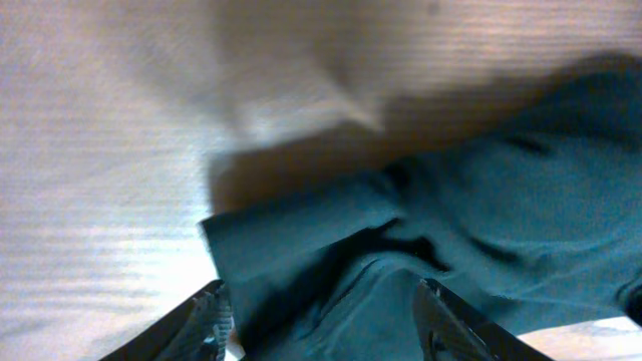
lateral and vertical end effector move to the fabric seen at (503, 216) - 7.1cm to the right, 0.5cm up
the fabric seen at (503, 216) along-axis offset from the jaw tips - 3.7cm
